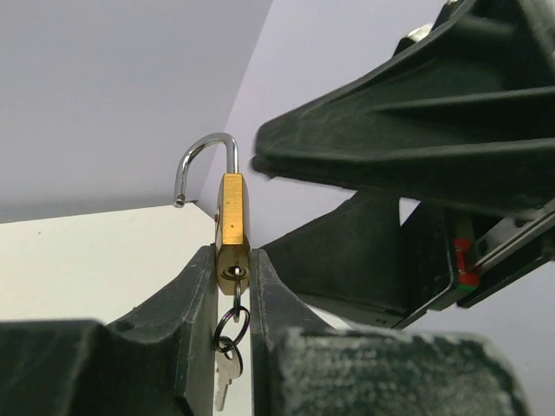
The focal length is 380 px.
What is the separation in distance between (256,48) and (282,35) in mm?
67

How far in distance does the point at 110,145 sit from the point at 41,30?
0.218m

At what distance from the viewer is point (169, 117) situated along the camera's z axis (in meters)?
0.735

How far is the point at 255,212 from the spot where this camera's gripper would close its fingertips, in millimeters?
708

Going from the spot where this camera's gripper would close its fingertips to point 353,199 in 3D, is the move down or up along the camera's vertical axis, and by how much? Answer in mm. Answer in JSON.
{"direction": "up", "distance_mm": 23}

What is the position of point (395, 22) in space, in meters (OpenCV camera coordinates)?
(0.202, -0.321, 0.669)

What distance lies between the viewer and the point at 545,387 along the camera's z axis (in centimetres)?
58.8

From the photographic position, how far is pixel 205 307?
9.1cm

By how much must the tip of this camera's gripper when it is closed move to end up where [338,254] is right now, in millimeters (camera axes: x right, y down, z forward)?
(45, 4, 34)

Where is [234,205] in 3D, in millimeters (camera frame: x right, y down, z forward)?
(-15, -1, 128)

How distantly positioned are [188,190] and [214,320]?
2.706 feet

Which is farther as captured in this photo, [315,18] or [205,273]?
[315,18]

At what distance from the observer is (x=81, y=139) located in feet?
2.005

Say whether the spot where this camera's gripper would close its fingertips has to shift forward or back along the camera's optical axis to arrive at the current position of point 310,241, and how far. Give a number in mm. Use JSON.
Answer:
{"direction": "forward", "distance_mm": 35}

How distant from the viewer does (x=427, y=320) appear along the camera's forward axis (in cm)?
67.2

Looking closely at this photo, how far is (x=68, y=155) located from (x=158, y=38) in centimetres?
24.9

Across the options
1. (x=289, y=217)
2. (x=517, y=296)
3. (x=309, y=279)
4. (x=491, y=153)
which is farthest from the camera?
(x=289, y=217)

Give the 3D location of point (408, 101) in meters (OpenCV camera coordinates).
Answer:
(0.036, -0.029, 0.107)

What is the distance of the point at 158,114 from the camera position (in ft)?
2.326

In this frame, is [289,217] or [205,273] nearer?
[205,273]

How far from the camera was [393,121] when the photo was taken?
105mm

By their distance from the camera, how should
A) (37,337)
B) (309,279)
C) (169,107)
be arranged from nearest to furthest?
1. (37,337)
2. (309,279)
3. (169,107)

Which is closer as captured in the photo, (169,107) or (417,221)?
(417,221)

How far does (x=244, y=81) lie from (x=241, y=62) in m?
0.046

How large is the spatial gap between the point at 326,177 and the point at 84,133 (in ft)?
2.046

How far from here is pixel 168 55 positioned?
2.167ft

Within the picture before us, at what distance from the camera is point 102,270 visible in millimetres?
549
